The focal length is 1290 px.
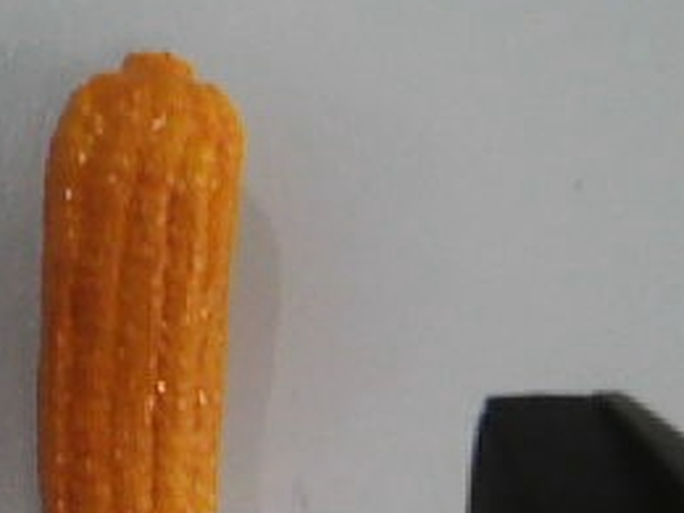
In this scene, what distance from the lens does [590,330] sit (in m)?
0.335

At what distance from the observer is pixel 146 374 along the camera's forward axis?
27.8 centimetres

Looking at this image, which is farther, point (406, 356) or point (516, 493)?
point (406, 356)

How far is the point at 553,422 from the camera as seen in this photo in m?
0.112

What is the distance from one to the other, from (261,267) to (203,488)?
6.4 cm

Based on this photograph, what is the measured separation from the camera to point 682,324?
33.9 cm

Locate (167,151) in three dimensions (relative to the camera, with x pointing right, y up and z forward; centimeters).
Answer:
(-3.8, 2.3, 28.3)

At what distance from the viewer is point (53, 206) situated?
0.934 feet

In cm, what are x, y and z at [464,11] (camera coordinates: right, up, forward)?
(3.2, 6.4, 34.5)

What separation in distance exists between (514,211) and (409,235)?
2.7cm

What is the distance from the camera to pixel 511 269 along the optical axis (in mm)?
335

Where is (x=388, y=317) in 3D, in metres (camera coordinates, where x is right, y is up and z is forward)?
(0.011, -0.015, 0.329)

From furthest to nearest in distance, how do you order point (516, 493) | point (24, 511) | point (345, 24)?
1. point (345, 24)
2. point (24, 511)
3. point (516, 493)

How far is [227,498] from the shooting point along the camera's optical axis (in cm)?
31.6

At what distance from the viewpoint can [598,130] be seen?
34.4 centimetres

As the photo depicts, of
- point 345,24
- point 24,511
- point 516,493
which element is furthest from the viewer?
point 345,24

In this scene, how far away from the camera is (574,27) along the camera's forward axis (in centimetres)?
34.8

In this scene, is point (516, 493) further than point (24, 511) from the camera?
No

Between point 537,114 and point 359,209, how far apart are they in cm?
5.3

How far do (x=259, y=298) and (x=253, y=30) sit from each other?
7.1 cm

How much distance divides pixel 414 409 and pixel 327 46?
0.310 feet

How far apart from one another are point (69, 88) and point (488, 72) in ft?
0.356

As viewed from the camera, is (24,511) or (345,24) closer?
(24,511)
